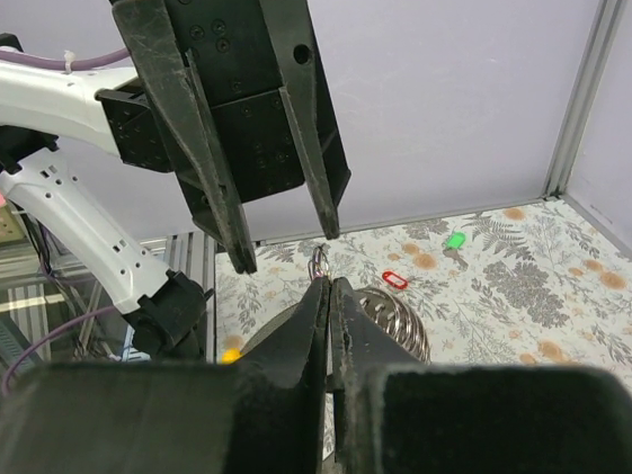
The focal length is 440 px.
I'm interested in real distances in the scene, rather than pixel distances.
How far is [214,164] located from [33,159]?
37.9 centimetres

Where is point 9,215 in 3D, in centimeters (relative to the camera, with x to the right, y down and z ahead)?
(-57.0, -4.0, 83.5)

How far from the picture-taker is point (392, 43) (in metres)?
0.705

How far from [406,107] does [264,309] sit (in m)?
0.428

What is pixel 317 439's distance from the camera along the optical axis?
6.0 centimetres

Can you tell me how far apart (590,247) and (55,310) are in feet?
3.015

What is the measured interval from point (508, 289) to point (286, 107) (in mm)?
625

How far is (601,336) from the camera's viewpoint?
2.015ft

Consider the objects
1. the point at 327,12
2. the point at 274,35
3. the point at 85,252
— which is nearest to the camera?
the point at 274,35

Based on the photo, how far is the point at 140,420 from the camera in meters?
0.033

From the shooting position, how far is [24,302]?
74.7 centimetres

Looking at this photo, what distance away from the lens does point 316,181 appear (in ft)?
0.534

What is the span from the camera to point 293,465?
0.056 m

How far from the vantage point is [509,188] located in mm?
929

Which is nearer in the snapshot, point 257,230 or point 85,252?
point 85,252

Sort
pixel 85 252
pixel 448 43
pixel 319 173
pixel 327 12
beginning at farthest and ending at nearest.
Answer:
pixel 448 43
pixel 327 12
pixel 85 252
pixel 319 173

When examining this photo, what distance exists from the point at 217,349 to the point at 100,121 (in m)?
0.396

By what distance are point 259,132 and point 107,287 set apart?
1.217 feet

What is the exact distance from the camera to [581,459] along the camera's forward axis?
0.097ft

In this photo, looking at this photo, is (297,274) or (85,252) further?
(297,274)

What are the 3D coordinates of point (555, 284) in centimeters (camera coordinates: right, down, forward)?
(39.0, 7.7, 69.8)

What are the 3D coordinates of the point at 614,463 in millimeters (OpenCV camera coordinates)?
(20, 15, 29)

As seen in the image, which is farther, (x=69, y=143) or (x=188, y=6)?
(x=69, y=143)
